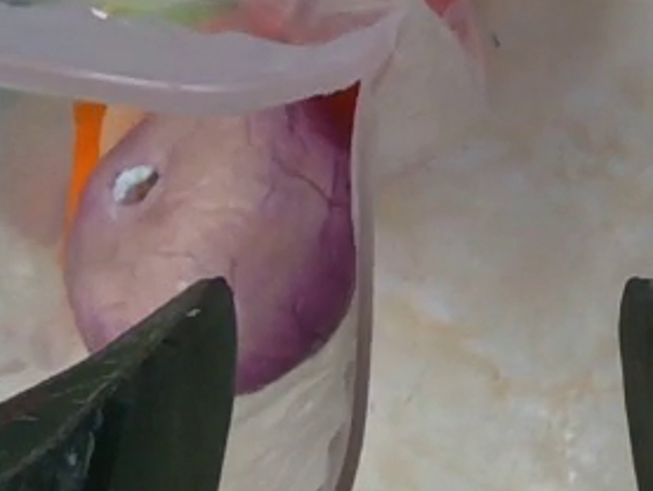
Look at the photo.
Along the viewing direction, how far away is the surface at (585,485)? Roughly is fine. Tell me briefly.
Roughly 34 centimeters from the viewpoint.
Say the depth of the surface at (86,305). Roughly is fine. Answer in a sentence.
I'd estimate 23 centimeters.
Please tell me whether the surface at (251,260) or the surface at (614,421) is farther from the camera. Answer in a sentence.
The surface at (614,421) sits farther back.
Please tell me whether the surface at (156,409) or the surface at (559,142) is farther from the camera. Answer in a sentence.
The surface at (559,142) is further away.
